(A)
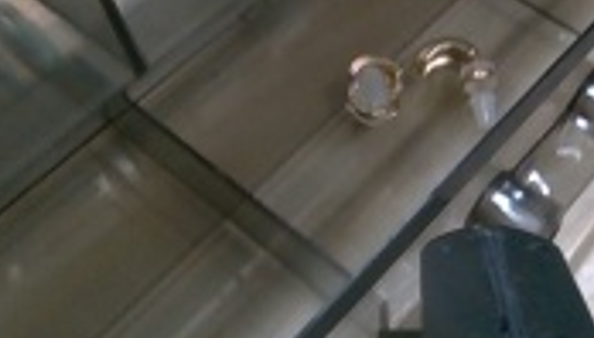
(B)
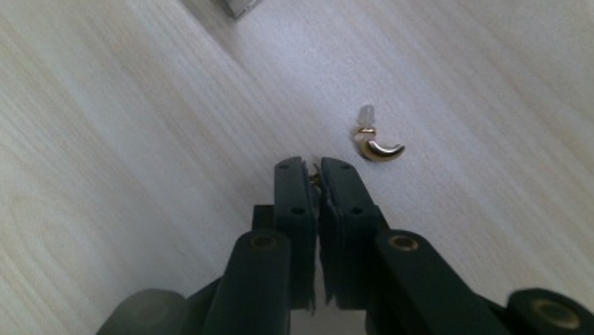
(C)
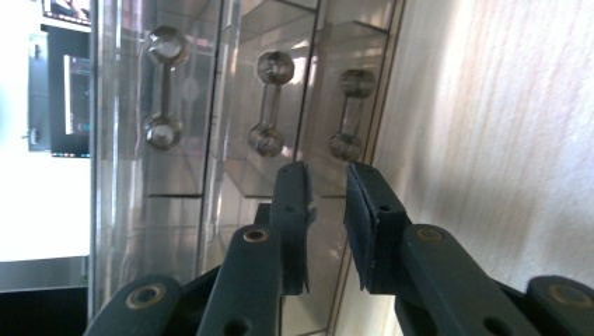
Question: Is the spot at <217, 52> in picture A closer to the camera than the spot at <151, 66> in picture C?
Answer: no

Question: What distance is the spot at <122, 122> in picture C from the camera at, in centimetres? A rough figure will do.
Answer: 8 centimeters

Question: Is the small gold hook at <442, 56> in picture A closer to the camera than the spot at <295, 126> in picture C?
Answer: no

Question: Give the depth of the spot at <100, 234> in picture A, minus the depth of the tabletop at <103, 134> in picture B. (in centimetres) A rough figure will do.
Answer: 2 centimeters

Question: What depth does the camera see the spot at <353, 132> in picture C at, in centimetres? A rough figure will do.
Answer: 12 centimeters

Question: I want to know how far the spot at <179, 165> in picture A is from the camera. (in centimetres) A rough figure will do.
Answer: 14 centimeters

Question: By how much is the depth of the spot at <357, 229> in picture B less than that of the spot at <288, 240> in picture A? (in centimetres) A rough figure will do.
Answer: 6 centimeters

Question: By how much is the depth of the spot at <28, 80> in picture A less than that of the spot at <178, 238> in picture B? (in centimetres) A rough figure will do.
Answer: 2 centimeters

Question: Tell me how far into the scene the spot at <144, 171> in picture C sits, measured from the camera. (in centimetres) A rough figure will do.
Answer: 9 centimeters

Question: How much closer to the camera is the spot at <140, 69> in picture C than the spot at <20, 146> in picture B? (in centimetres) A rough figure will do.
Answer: 3 centimeters

